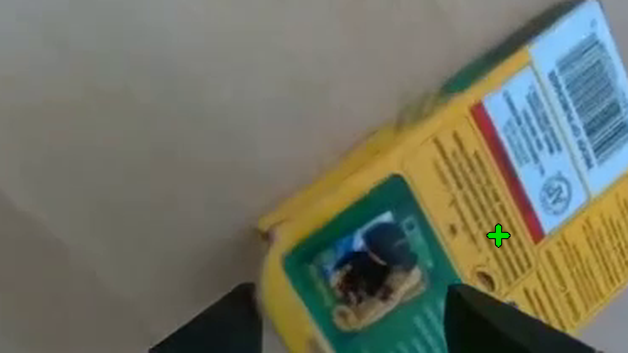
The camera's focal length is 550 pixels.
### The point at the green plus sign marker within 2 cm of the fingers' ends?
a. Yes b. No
b

